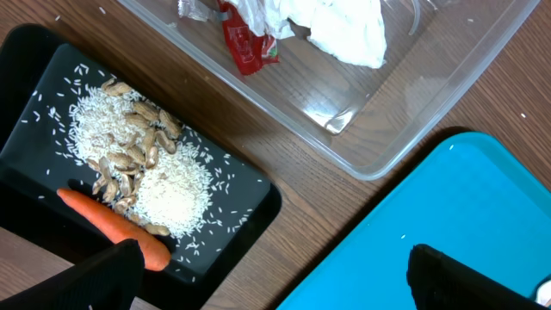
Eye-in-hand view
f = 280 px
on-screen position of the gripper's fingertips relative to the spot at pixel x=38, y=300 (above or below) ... Above
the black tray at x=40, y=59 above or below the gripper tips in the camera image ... Above
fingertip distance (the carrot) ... 26.3cm
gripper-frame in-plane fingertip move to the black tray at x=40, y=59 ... Left 21.8cm; up 3.9cm
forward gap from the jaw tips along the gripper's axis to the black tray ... 19.8cm
